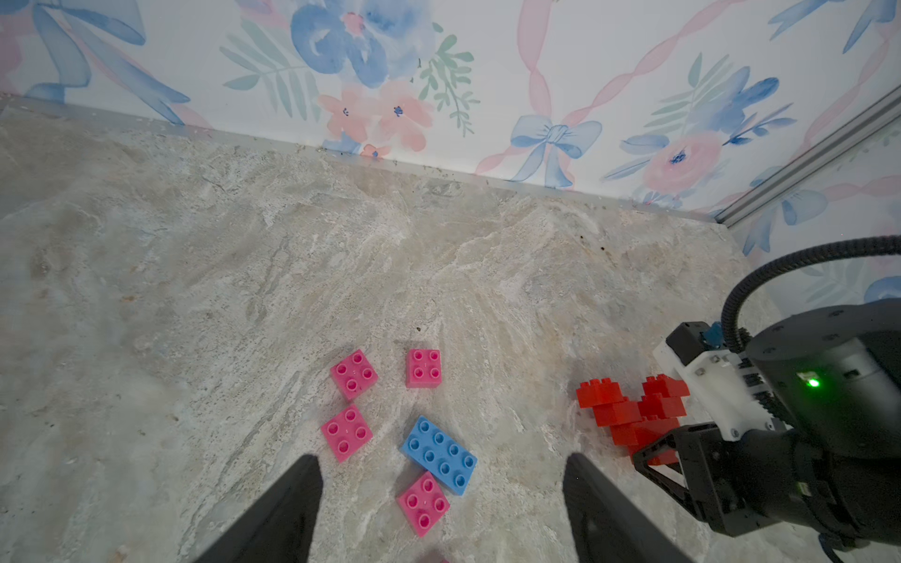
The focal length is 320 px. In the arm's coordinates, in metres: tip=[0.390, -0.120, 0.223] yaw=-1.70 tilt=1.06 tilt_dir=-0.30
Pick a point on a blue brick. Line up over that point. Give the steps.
Blue brick: pixel (439, 460)
Spot straight below the gripper: (370, 487)
Gap right in the picture ~ 0.054 m
Gap up in the picture ~ 0.019 m
Picture right, in the arm's axes = (cos(yaw), sin(yaw)) = (cos(-1.70), sin(-1.70)) = (-0.129, -0.992)
Picture up, in the arm's axes = (-sin(yaw), cos(yaw)) = (0.992, -0.129)
Move = gap right * picture right + gap up * picture up = 0.054 * (-0.129, -0.992) + 0.019 * (0.992, -0.129) = (0.012, -0.056) m
New position = tip + move = (0.390, -0.120) + (0.012, -0.056) = (0.402, -0.176) m
Length of the move = sqrt(0.012**2 + (-0.056)**2) = 0.057 m
Lined up already (within 0.02 m)? 0.057 >= 0.02, so no
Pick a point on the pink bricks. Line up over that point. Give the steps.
Pink bricks: pixel (354, 374)
Spot straight below the gripper: (370, 487)
Gap right in the picture ~ -0.026 m
Gap up in the picture ~ 0.082 m
Picture right, in the arm's axes = (cos(yaw), sin(yaw)) = (cos(-1.70), sin(-1.70)) = (-0.129, -0.992)
Picture up, in the arm's axes = (-sin(yaw), cos(yaw)) = (0.992, -0.129)
Move = gap right * picture right + gap up * picture up = -0.026 * (-0.129, -0.992) + 0.082 * (0.992, -0.129) = (0.085, 0.015) m
New position = tip + move = (0.390, -0.120) + (0.085, 0.015) = (0.475, -0.105) m
Length of the move = sqrt(0.085**2 + 0.015**2) = 0.086 m
Lined up already (within 0.02 m)? 0.086 >= 0.02, so no
